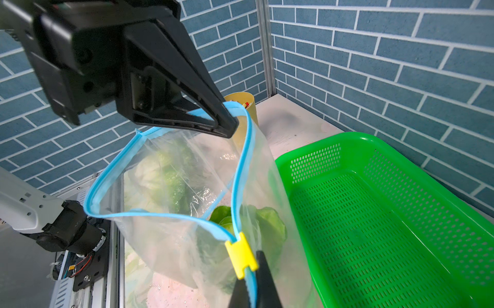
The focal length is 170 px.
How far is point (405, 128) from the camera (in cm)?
42.3
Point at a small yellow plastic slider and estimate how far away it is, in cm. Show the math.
Pixel: (239, 249)
Endpoints: (231, 260), (251, 250)
Size in the image = √((251 − 231)² + (260 − 250)²) = 22 px
Real size ≈ 1.0 cm
Distance = focal length × real size ÷ size in the image = 170 × 1.0 ÷ 22 = 7.7 cm
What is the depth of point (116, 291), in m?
0.38
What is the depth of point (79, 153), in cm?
59.7
